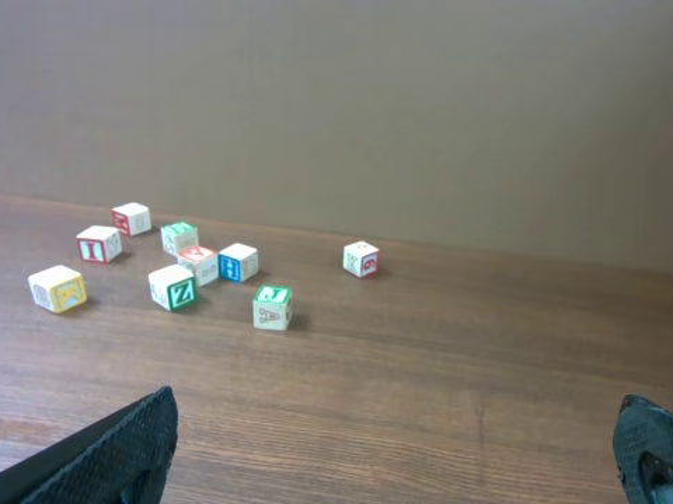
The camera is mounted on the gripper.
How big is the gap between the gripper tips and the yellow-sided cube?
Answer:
0.434 m
